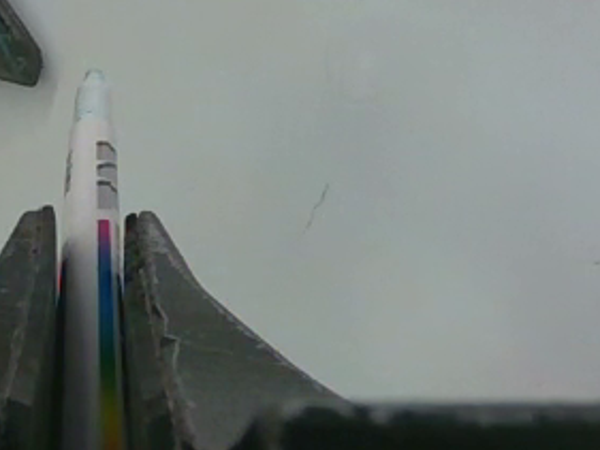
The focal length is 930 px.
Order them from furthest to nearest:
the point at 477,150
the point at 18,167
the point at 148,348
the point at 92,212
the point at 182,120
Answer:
the point at 18,167 > the point at 182,120 > the point at 477,150 > the point at 92,212 > the point at 148,348

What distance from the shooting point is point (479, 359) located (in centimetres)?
31.7

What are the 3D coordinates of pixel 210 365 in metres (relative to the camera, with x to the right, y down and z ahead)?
(-0.009, 0.013, 0.088)

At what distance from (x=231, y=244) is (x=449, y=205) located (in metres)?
0.08

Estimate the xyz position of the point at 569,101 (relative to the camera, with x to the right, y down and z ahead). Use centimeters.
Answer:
(7.6, -3.7, 28.8)

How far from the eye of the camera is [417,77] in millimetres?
300

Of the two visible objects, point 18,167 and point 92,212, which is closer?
point 92,212

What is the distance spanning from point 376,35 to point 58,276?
0.19 meters

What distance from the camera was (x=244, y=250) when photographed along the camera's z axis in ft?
1.10

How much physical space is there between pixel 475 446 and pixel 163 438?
3.9cm

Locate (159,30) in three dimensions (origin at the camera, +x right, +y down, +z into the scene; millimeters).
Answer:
(-50, -69, 324)

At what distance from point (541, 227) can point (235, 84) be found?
0.11 meters

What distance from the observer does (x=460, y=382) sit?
0.32 meters

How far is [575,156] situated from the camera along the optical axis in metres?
0.29

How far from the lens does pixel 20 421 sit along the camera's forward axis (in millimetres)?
73

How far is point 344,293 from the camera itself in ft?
1.07

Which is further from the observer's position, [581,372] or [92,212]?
[581,372]

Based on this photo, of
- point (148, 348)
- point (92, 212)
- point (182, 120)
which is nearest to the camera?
point (148, 348)

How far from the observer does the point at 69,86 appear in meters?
0.34

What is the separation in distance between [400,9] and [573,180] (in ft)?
0.23

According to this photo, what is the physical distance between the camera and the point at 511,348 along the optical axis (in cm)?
31.3

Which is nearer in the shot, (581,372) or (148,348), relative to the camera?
(148,348)

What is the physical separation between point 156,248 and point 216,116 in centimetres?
20.6
